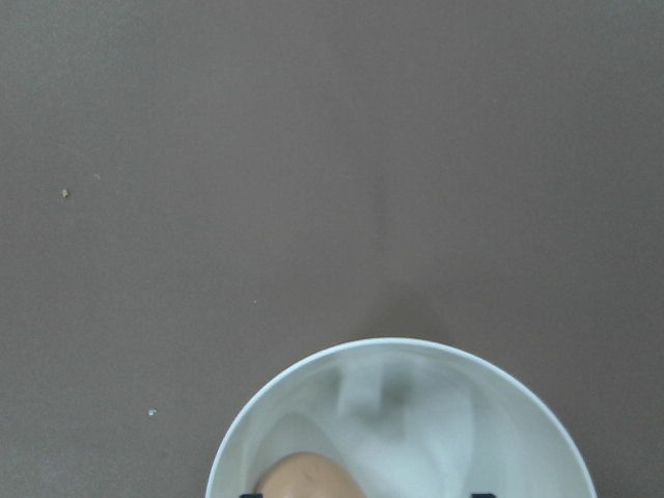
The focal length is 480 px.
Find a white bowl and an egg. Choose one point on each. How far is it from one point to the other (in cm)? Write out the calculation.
White bowl: at (418, 417), depth ≈ 17.9 cm
Egg: at (303, 474), depth ≈ 16.3 cm
Offset across the image ≈ 4.4 cm
Depth offset = 17.9 - 16.3 = 1.6 cm
Straight-line distance = sqrt(offset across the image^2 + depth offset^2) = sqrt(4.4^2 + 1.6^2) = 4.7 cm
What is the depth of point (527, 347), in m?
0.183
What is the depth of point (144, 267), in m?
0.201
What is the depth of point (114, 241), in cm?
20.3
